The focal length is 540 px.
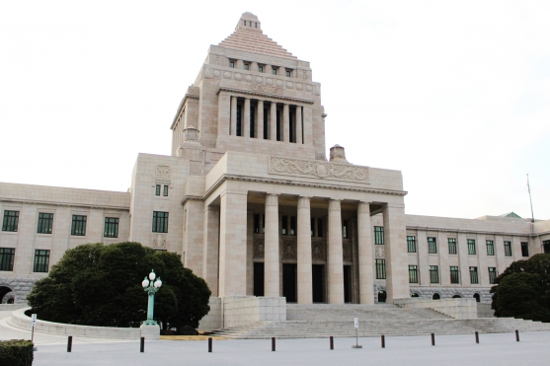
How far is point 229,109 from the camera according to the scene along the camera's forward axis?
179ft

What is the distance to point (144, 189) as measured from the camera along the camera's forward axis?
46937 millimetres

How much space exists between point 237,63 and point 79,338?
128 ft

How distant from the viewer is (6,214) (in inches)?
1836

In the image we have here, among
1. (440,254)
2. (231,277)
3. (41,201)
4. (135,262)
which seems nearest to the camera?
(135,262)

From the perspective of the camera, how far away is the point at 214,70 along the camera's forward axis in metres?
56.5

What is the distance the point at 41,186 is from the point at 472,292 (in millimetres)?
44960

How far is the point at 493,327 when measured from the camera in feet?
113

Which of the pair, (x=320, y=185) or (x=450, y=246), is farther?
(x=450, y=246)

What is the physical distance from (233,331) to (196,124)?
2928 cm

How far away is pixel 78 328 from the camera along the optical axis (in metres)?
27.8

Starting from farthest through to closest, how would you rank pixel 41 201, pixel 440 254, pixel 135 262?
1. pixel 440 254
2. pixel 41 201
3. pixel 135 262

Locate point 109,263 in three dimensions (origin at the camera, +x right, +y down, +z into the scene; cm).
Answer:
(-962, 469, 3164)

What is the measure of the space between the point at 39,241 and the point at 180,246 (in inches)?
477

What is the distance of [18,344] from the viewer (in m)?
11.3

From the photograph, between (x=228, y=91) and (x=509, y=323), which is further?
(x=228, y=91)

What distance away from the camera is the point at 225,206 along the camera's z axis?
39875 millimetres

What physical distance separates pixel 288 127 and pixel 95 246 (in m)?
26.6

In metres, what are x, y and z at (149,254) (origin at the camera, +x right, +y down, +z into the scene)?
(-7.81, 4.43, 33.97)

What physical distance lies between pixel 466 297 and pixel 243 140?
97.2ft

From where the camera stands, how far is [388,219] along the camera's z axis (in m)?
44.8

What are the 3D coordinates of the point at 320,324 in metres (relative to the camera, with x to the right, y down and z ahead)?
(2.66, 8.26, 31.82)

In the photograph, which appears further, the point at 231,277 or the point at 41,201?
the point at 41,201
